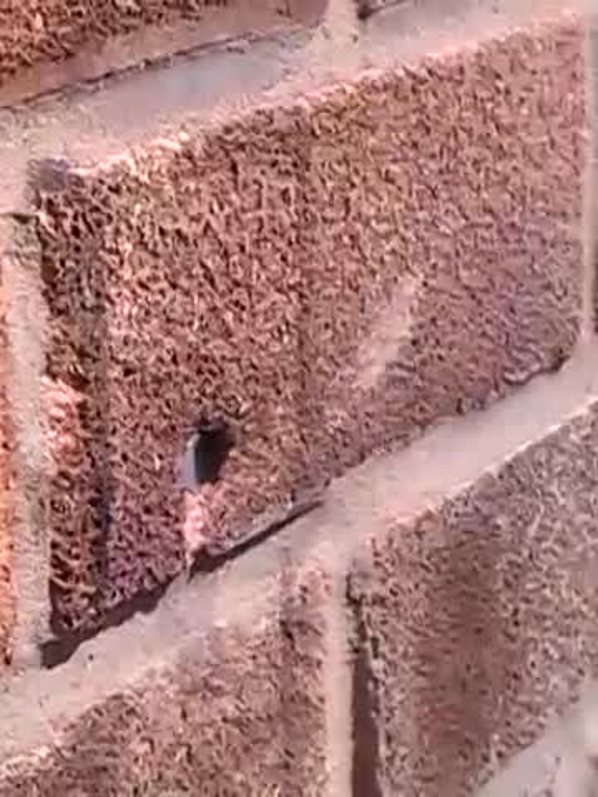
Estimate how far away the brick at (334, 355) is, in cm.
46.5
